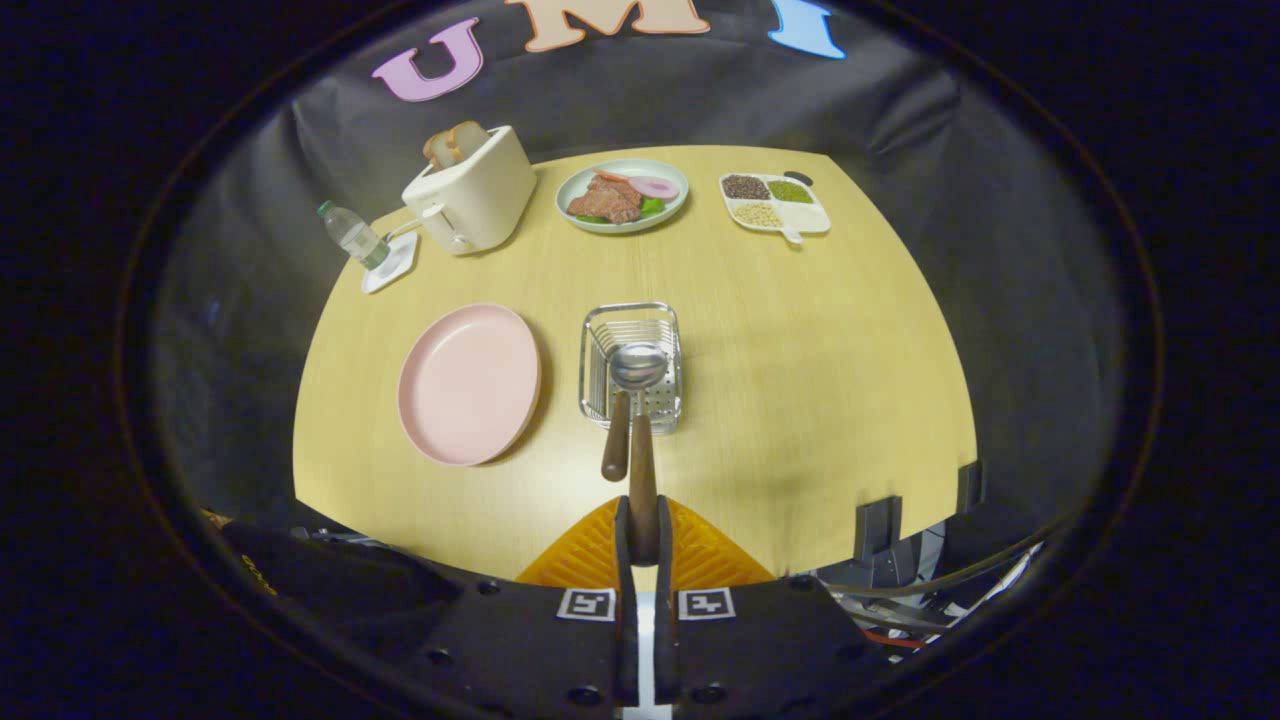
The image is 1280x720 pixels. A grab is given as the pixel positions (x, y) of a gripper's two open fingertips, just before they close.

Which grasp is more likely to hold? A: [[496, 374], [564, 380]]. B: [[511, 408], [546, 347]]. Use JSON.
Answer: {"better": "A", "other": "finger_hits_object"}

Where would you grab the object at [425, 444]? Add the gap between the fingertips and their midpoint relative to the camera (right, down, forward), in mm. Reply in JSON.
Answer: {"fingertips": [[495, 362], [552, 358]], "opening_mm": 73, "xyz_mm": [-139, -17, 346]}

